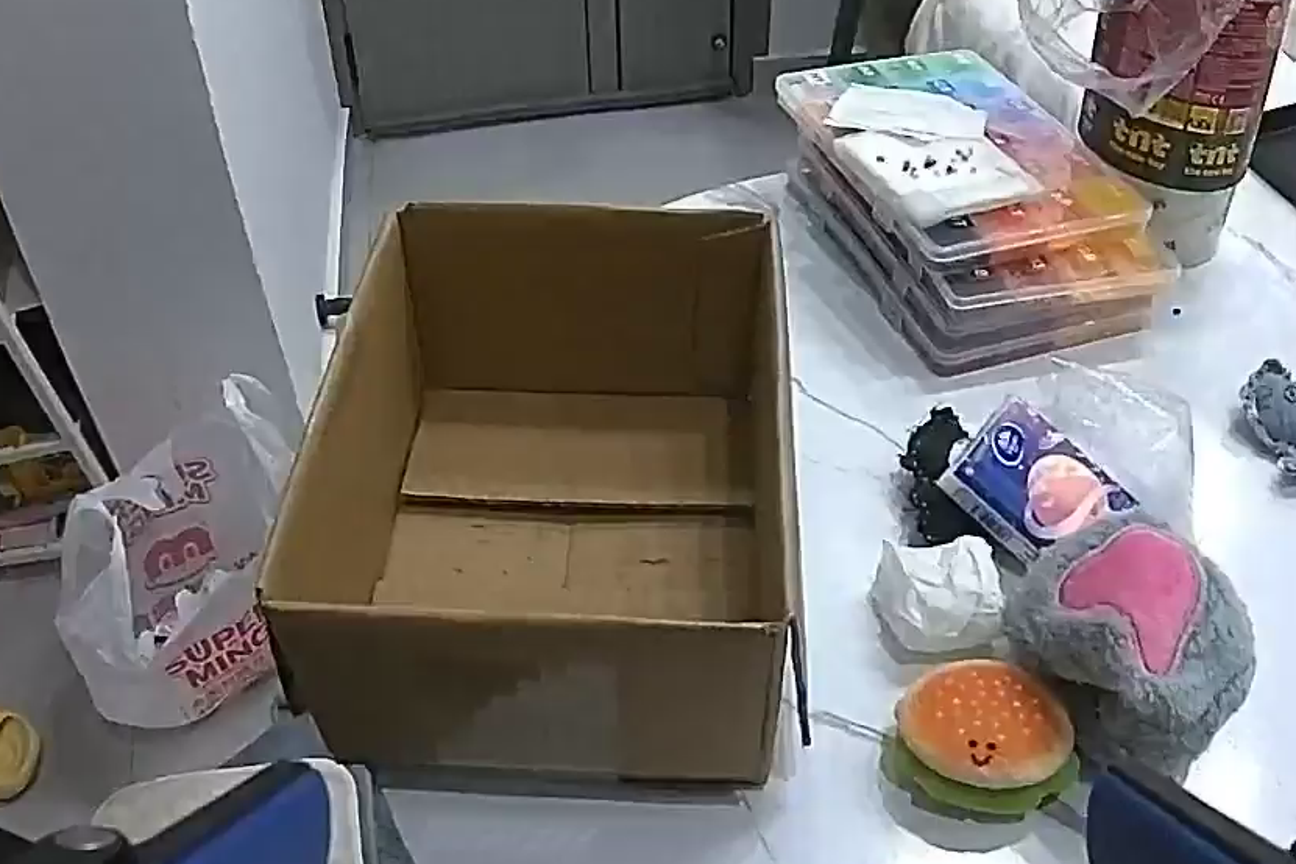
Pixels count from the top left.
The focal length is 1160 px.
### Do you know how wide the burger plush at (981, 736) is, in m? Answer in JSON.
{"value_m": 0.061}

